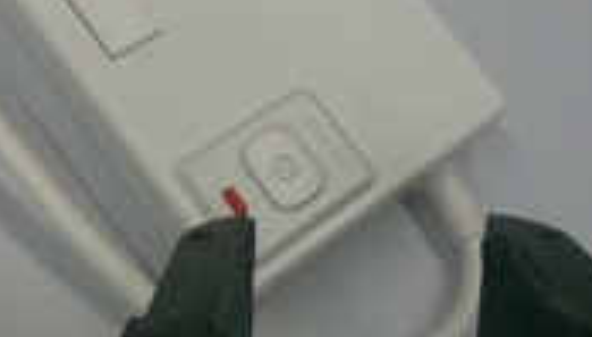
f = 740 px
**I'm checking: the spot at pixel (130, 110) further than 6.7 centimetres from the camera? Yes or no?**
yes

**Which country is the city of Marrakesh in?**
Morocco

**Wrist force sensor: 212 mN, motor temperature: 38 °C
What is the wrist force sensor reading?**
The wrist force sensor reads 212 mN.

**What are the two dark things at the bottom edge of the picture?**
They look like the fingers of the gripper.

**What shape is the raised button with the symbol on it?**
A rounded rectangle

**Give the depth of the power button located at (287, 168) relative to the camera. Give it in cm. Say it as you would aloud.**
seventeen centimetres

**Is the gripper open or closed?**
The gripper is open, with a wide gap between its two fingers.

